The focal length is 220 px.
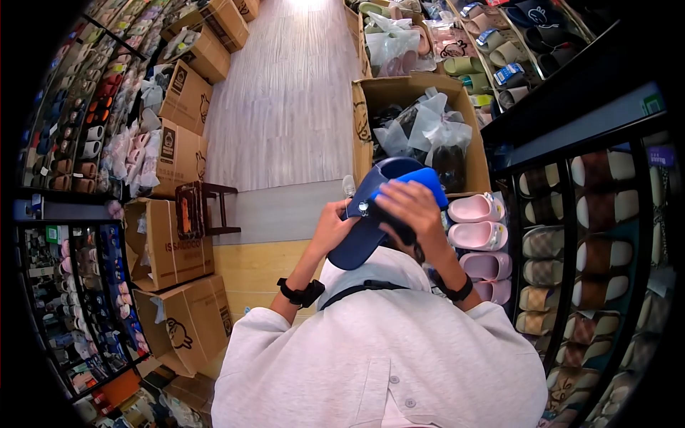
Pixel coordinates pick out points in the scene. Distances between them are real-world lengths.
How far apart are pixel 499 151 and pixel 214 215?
2001 mm

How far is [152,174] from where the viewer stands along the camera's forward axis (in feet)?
3.166

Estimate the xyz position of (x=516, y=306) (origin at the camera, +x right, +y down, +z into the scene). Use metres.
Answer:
(0.623, 0.339, 0.587)

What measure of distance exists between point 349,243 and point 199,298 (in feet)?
4.771

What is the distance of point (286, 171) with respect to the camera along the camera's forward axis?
1.594 meters

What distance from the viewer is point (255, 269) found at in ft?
5.217

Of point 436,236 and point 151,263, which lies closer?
point 436,236

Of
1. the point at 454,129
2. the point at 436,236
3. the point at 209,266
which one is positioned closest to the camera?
the point at 436,236

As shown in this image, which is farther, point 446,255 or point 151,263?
point 151,263

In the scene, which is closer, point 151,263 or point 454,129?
point 454,129

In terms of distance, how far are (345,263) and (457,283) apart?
0.246 metres

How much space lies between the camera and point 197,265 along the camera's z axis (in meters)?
1.364

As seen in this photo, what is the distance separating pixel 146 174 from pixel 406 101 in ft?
5.293

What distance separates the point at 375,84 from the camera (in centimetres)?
79.2

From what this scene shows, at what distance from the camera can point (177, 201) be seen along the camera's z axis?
1.128 meters

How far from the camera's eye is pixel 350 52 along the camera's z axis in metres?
1.644

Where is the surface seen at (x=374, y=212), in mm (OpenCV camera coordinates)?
(43, -5, 383)

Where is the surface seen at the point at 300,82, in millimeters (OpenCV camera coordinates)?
(-431, -1176, 1640)

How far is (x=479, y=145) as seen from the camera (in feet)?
2.318

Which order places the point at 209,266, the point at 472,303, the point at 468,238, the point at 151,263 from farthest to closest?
the point at 209,266, the point at 151,263, the point at 468,238, the point at 472,303

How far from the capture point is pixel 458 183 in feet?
2.906

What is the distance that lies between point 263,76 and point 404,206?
2.064 meters

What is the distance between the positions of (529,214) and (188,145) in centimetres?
215.6
